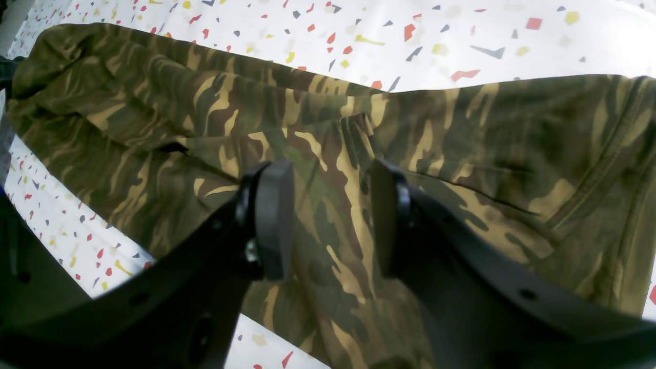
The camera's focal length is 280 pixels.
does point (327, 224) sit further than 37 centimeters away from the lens no
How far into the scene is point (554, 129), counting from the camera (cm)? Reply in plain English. It's about 18.3 centimeters away.
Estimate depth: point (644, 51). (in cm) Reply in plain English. Point (644, 51) sits about 19.0 centimeters away.
